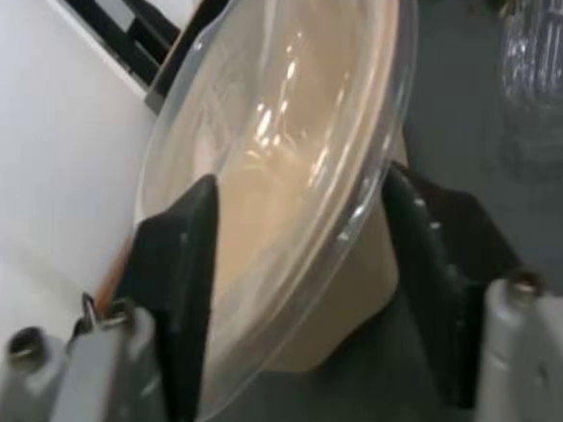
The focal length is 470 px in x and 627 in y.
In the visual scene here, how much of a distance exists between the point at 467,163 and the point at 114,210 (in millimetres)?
360

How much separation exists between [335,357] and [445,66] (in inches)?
4.54

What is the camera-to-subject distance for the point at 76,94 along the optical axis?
42.2 cm

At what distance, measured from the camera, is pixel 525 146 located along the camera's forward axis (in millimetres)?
160

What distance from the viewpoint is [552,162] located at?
150mm

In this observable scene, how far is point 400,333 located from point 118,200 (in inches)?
13.70

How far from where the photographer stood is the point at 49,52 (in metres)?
0.41

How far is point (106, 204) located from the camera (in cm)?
45.0

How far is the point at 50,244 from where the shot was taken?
1.426 ft

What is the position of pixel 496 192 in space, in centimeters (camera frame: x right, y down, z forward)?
(7.4, -0.5, 16.2)

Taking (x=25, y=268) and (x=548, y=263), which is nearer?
(x=548, y=263)

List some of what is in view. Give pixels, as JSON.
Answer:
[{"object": "bowl", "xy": [300, 87]}]

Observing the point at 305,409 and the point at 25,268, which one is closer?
the point at 305,409

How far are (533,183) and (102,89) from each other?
389 millimetres

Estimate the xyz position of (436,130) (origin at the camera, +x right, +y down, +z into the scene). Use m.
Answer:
(0.070, -0.027, 0.210)

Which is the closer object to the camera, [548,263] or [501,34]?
[548,263]

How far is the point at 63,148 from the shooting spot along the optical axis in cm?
42.4

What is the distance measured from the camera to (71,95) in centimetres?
42.0
